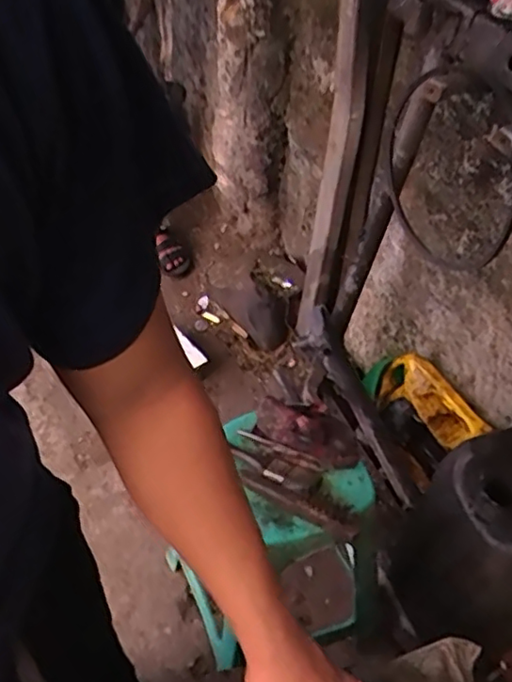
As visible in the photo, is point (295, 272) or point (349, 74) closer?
point (349, 74)

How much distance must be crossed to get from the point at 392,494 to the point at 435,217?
584 millimetres

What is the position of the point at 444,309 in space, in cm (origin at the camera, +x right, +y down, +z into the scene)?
(38.6, -6.7, 127.5)

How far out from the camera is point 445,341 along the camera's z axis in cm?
129.6

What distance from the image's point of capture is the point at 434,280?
1281mm

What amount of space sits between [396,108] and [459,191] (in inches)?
9.12

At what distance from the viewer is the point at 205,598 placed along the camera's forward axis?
1205 mm

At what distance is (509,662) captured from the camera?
4.049ft

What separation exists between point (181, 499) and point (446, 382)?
0.93 m

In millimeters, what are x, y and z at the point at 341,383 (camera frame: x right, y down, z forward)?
(211, 103, 1550)

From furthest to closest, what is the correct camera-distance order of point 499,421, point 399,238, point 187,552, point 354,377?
point 354,377 > point 399,238 > point 499,421 > point 187,552

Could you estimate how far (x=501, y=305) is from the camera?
1.13 meters

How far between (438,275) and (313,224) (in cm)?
45.3

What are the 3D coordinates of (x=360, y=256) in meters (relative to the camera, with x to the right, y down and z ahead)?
(0.243, -0.199, 1.448)

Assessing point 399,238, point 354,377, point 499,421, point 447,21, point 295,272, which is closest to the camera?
point 447,21

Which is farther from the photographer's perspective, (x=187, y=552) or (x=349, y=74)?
(x=349, y=74)

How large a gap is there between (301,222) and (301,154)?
18.3cm

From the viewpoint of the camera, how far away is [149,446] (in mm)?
432

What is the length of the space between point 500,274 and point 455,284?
0.13 meters

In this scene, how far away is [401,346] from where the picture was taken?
1.42 m

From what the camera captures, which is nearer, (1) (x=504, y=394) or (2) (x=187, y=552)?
(2) (x=187, y=552)

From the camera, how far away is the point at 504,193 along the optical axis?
1002 millimetres

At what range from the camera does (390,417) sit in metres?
1.43
